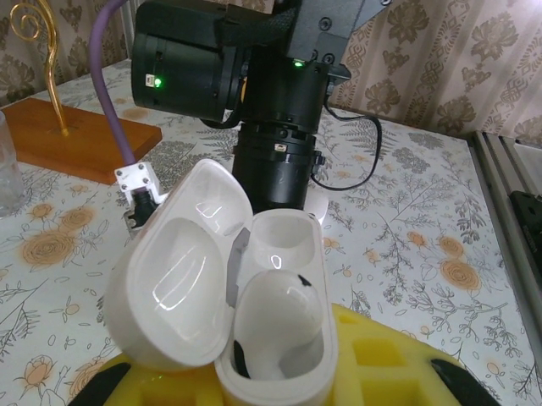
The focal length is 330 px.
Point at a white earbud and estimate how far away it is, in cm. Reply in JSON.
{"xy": [279, 316], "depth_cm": 5.4}
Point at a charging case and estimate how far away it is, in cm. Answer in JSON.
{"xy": [179, 278], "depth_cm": 5.7}
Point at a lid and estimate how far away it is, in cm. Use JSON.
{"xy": [172, 320], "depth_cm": 5.0}
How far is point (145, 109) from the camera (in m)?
0.535
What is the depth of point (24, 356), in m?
0.228
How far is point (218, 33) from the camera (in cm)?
18.9
